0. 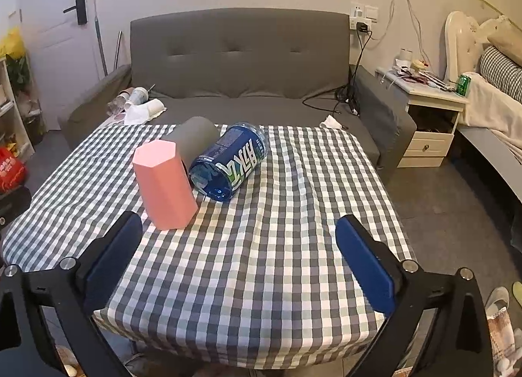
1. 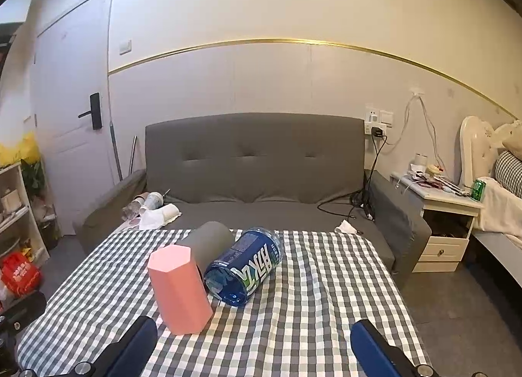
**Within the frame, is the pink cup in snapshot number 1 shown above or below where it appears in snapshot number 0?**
Below

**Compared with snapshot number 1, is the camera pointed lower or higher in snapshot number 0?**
Lower

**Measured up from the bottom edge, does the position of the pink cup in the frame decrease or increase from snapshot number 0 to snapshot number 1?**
Decrease

